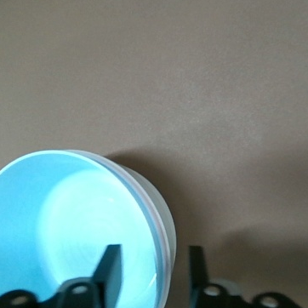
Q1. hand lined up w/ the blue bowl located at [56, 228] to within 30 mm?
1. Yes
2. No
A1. 2

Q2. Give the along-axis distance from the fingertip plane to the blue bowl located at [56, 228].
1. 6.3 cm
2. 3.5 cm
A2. 1

